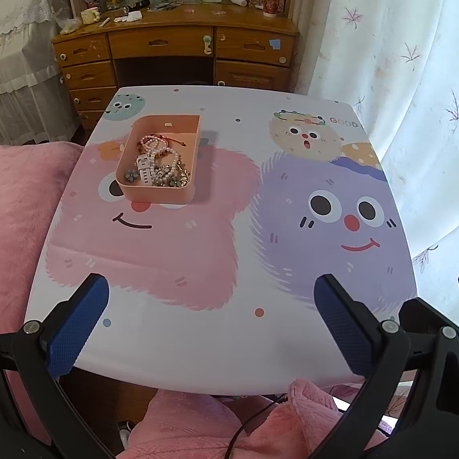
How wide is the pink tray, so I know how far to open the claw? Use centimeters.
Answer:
My estimate is 14.0 cm.
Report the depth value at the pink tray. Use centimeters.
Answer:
The depth is 37.7 cm.
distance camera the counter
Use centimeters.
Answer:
Depth: 34.7 cm.
